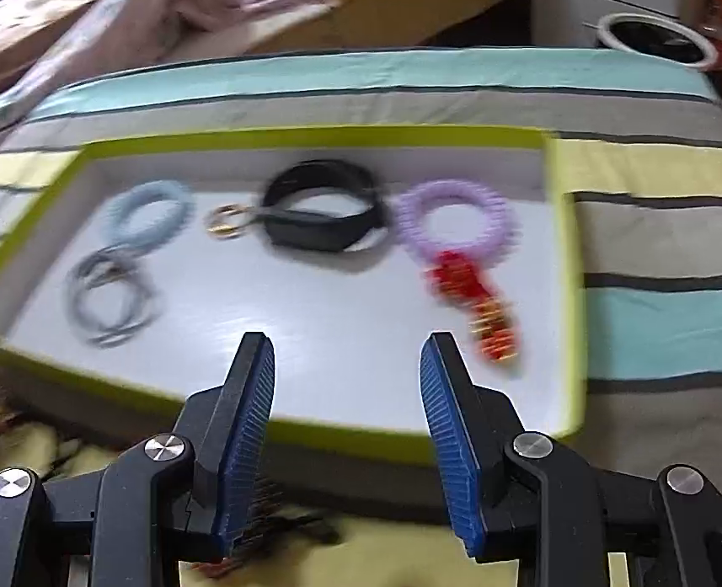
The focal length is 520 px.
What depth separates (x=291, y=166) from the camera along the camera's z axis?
26.4 centimetres

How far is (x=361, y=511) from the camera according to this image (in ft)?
0.55

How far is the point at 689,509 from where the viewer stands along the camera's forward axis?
0.204ft

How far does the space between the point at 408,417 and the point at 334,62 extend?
280mm

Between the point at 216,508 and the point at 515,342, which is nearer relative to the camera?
the point at 216,508

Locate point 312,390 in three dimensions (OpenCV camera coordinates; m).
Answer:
(-0.018, 0.038, 0.197)

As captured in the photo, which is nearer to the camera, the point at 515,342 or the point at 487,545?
the point at 487,545

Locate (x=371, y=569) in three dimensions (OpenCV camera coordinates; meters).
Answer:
(0.004, 0.091, 0.152)

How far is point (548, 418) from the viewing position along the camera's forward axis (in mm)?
172

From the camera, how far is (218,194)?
0.28 metres

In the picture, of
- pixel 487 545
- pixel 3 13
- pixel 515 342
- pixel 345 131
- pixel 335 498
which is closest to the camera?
pixel 487 545

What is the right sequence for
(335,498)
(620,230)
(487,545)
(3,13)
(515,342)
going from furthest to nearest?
1. (3,13)
2. (620,230)
3. (515,342)
4. (335,498)
5. (487,545)

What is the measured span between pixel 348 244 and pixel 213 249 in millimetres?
71

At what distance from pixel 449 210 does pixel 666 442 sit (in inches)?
5.70

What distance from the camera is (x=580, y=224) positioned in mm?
226

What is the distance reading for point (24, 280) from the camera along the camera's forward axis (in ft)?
0.83

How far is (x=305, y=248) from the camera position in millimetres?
241

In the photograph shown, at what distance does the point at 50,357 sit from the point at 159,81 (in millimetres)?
276

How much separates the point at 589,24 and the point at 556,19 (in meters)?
0.09

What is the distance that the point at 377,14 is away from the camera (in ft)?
2.88

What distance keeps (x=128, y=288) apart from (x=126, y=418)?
74 mm

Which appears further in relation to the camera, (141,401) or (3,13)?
(3,13)

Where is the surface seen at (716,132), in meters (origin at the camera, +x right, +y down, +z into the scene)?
(0.218, -0.089, 0.250)
